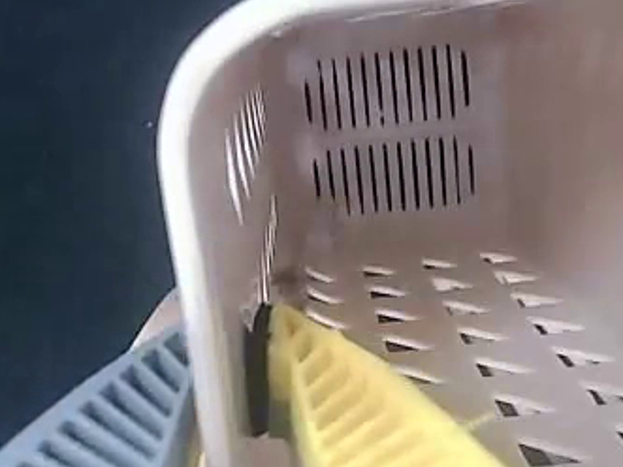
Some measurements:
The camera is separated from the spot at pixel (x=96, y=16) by 9 inches.
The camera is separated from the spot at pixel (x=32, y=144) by 9 inches.
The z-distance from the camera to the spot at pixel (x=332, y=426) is 4 inches.
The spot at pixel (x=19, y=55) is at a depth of 9 inches.
